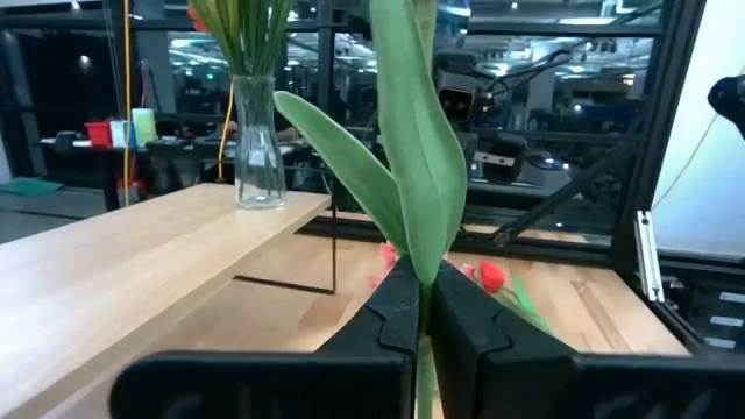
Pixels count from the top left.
If you stood in front of the camera, facing it, which way, right or left, would you turn your head to look straight at the vase? right
Is less or more of the vase found on the photo's left half than on its right half? more
